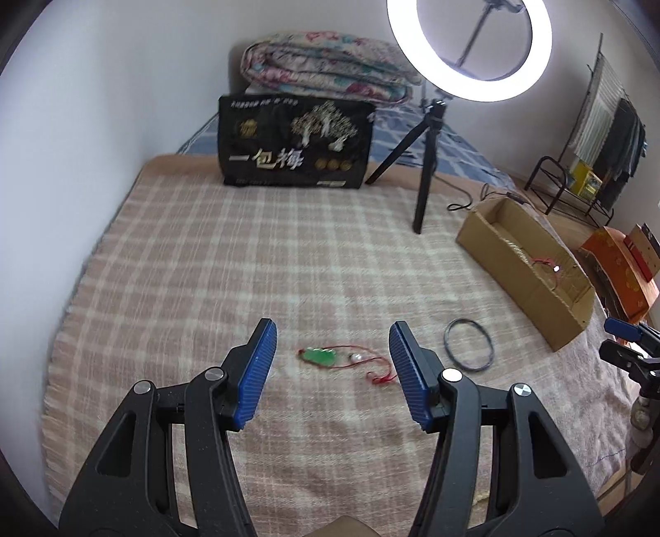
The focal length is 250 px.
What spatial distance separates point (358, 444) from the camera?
16.8 centimetres

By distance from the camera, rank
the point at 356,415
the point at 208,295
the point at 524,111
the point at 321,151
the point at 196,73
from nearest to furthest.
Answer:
the point at 356,415 < the point at 208,295 < the point at 321,151 < the point at 196,73 < the point at 524,111

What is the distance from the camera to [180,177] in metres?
0.369

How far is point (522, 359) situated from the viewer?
23.5 cm

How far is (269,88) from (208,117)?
0.310 m

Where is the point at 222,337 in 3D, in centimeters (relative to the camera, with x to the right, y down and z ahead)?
(-10.0, 7.0, 21.1)

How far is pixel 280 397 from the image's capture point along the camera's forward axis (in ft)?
0.612

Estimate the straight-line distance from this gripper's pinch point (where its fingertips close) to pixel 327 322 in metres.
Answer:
0.117

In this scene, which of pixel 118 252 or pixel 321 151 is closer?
pixel 118 252

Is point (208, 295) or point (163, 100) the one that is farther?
point (163, 100)

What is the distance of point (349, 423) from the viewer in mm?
180

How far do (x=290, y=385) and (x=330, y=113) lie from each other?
1.138 ft

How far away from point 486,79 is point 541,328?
1.190 ft

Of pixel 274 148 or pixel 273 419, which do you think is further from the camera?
pixel 274 148

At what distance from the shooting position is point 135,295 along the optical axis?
215 mm

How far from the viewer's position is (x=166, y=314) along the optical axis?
211 millimetres

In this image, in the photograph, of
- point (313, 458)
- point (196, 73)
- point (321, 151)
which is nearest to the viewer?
point (313, 458)

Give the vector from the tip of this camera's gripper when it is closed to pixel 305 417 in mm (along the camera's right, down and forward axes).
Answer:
(-21, 93, 49)

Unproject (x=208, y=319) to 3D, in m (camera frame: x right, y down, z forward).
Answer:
(-0.118, 0.057, 0.219)

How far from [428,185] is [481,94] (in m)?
0.171

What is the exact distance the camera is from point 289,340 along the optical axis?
22.4 centimetres

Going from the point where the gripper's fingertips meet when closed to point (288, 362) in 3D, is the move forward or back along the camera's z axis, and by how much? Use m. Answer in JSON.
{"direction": "forward", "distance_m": 0.079}

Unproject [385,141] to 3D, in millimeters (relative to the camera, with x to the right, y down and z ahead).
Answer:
(155, -345, 666)

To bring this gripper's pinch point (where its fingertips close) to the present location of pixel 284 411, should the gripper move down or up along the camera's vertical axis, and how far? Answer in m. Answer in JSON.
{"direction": "down", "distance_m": 0.088}

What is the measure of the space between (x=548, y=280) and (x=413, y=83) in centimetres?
94.9

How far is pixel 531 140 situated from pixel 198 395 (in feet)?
7.970

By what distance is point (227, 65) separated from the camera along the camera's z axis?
2.241 feet
